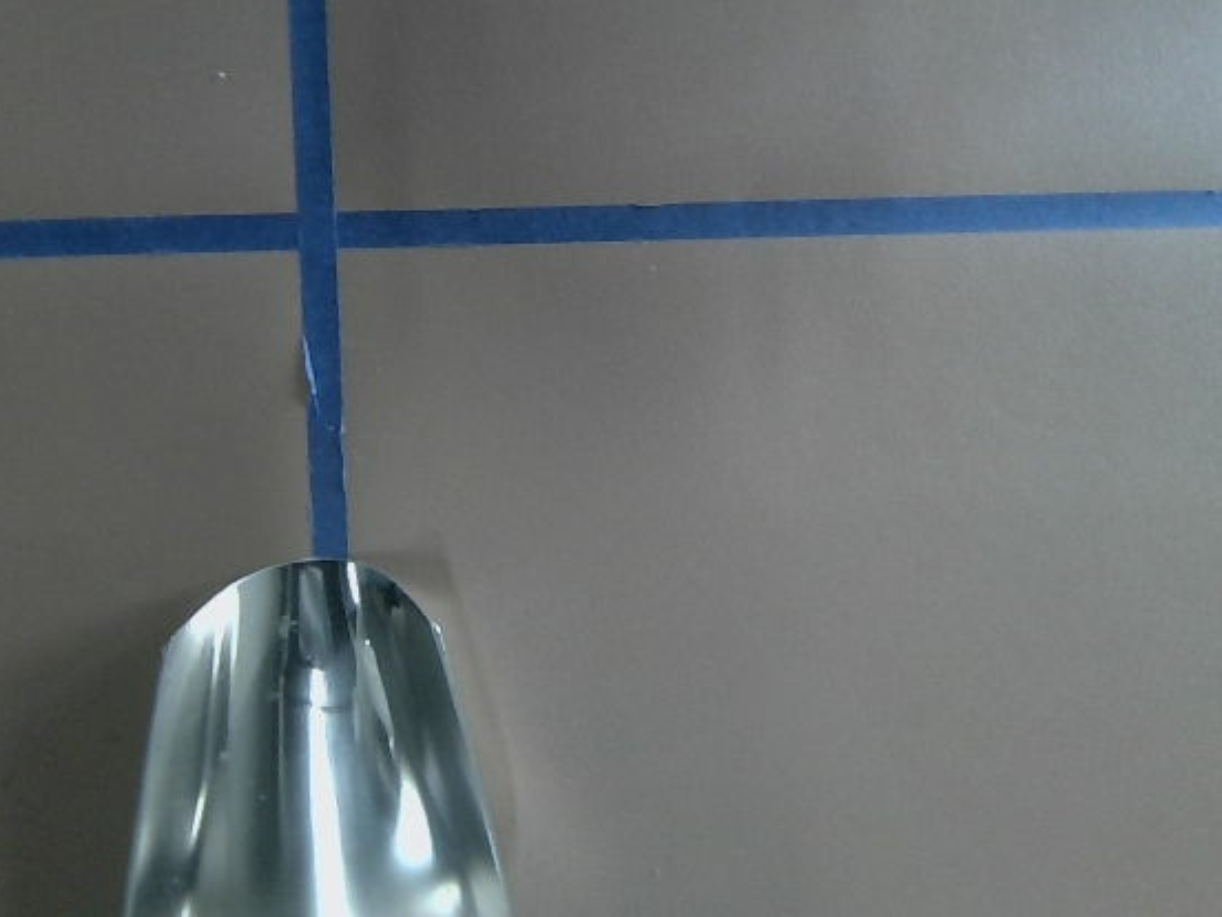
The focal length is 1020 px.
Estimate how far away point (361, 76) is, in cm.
27.3
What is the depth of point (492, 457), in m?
0.285
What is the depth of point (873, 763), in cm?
29.9
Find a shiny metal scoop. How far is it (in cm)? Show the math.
Position in the image: (311, 789)
Endpoints: (151, 738), (463, 738)
Size in the image = 463 − 151 = 312 px
Physical size ≈ 8.0 cm
Distance = focal length × physical size / size in the image = 1020 × 8.0 / 312 = 26.2 cm
